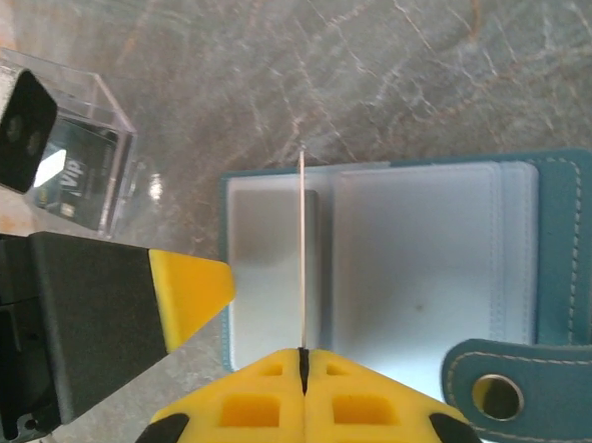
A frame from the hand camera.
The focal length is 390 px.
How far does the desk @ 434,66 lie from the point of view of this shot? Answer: The depth is 12.2 cm.
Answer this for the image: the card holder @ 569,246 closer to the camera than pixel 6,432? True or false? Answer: True
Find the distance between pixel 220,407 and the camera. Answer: I'd estimate 6.7 cm.
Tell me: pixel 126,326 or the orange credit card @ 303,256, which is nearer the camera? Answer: Pixel 126,326, it seems.
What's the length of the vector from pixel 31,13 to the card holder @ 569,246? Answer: Around 62.1 cm.
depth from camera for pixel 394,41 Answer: Depth: 13.2 cm.
